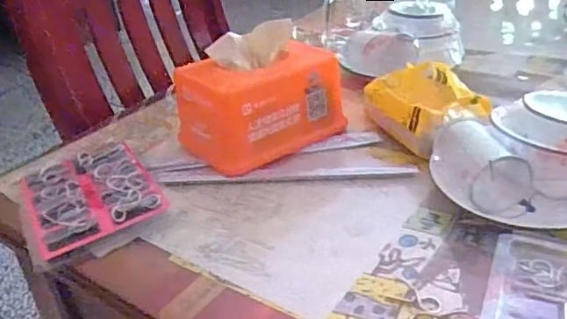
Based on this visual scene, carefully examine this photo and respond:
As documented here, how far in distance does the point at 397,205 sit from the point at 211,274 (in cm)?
17.3

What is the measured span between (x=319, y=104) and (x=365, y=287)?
223 mm

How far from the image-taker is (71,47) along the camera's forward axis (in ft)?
2.366

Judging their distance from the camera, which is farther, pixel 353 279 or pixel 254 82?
pixel 254 82

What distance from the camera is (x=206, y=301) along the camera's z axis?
0.403m

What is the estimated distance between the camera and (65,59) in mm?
713

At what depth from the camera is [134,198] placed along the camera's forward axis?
1.637 feet

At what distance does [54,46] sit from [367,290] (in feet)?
1.712

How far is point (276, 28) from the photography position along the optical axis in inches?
23.03

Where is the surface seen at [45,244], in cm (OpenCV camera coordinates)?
(-20.8, 7.5, 47.6)

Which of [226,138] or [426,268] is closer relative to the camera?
[426,268]

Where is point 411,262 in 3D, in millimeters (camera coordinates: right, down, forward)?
(98, 79, 417)

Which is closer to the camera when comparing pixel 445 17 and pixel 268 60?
pixel 268 60

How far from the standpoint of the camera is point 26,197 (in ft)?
1.750

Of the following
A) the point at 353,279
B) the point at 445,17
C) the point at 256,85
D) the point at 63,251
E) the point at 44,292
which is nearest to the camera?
the point at 353,279

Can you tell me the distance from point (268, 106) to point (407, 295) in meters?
0.233

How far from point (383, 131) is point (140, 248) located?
0.921 feet

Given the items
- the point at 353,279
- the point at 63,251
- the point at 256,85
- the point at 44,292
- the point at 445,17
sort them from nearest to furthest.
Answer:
the point at 353,279
the point at 63,251
the point at 256,85
the point at 44,292
the point at 445,17

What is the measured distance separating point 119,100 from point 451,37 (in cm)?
46.8

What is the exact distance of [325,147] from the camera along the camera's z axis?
57.0 cm

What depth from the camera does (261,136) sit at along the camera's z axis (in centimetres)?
53.9

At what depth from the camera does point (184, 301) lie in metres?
0.402

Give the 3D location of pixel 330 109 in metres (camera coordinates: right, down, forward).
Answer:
(0.049, -0.053, 0.573)
